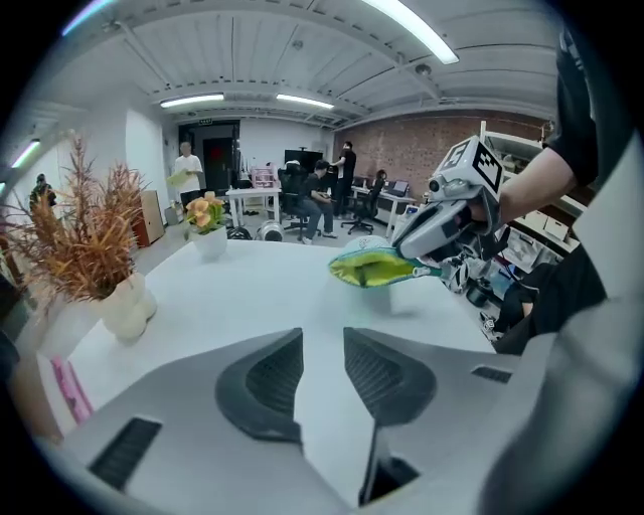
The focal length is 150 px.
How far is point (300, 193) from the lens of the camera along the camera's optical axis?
2.074 m

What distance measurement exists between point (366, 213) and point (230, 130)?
14.240ft

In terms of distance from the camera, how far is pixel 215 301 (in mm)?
218

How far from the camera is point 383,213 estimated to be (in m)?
3.066

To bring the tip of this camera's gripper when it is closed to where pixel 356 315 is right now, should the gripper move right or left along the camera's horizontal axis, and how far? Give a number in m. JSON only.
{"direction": "right", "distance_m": 0.046}

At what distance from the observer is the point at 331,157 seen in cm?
443.5

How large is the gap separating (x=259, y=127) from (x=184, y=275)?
4.896 metres

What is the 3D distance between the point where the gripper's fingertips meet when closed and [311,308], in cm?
12.6

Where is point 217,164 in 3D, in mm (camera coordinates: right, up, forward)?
(-2971, 2624, 3429)

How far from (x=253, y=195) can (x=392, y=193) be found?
2470mm

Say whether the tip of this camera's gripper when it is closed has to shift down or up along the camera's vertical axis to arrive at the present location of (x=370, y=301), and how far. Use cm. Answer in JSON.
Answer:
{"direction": "down", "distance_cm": 2.5}

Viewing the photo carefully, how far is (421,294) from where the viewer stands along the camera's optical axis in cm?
26.9

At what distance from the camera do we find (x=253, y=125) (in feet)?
10.365

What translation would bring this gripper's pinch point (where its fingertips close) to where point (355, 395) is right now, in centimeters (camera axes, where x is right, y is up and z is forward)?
(2.7, -9.4, 1.4)

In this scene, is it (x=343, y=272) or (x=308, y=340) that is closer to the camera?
(x=308, y=340)

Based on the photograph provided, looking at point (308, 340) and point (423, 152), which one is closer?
point (308, 340)

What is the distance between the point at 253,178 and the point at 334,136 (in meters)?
4.078

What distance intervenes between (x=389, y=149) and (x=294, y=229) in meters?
2.721

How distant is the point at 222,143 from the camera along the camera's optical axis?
319.5 cm

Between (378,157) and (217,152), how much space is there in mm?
4308

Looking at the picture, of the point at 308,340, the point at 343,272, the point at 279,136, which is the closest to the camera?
the point at 308,340

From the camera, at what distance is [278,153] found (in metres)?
3.776

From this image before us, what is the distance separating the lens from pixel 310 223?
2080 mm

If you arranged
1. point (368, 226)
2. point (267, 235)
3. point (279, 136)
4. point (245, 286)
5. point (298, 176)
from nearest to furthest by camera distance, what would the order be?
1. point (245, 286)
2. point (267, 235)
3. point (298, 176)
4. point (368, 226)
5. point (279, 136)

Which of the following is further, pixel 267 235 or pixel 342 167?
pixel 342 167

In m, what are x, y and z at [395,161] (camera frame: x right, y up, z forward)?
(1.546, 1.989, 2.687)

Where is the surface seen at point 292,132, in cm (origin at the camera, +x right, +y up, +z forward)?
(-86.6, 361.8, 364.8)
